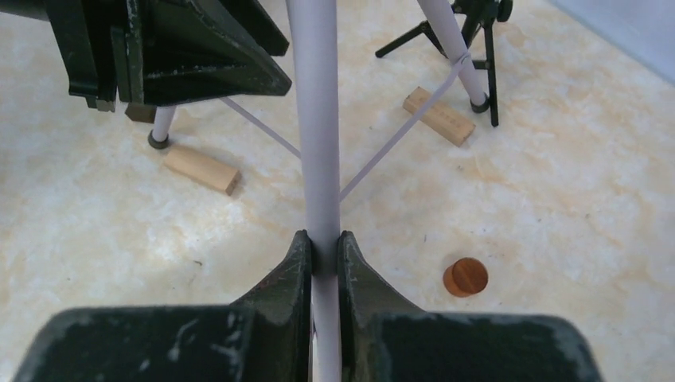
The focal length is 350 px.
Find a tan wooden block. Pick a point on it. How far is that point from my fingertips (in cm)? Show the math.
Where the fingertips would meet: at (328, 241), depth ≈ 14.9 cm
Tan wooden block: at (186, 161), depth ≈ 34.2 cm
Forward = object depth − fingertip depth = 34.2 − 14.9 = 19.3 cm
Right of the fingertips ≈ -14.7 cm
Down from the fingertips ≈ -5.3 cm
Straight-line distance = √(forward² + right² + down²) = √(19.3² + (-14.7)² + (-5.3)²) = 24.8 cm
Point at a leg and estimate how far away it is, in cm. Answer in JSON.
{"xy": [158, 137], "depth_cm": 35.2}
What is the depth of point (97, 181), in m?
0.349
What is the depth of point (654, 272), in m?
0.302
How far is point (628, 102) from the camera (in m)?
0.375
